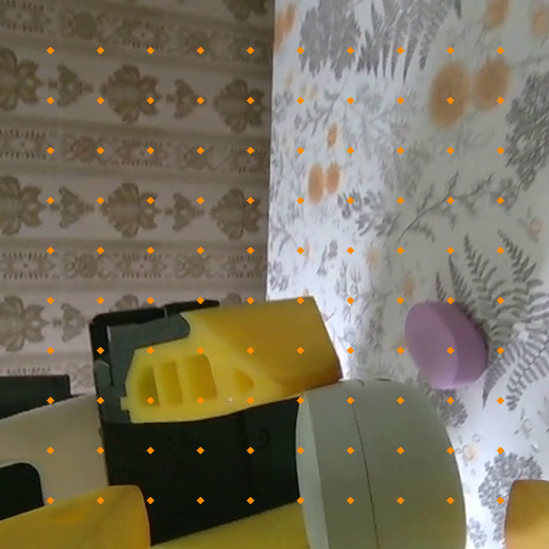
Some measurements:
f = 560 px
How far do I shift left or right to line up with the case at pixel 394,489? right by 11 mm
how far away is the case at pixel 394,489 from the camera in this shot 89 mm
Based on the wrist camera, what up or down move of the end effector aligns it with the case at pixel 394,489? up by 6 mm
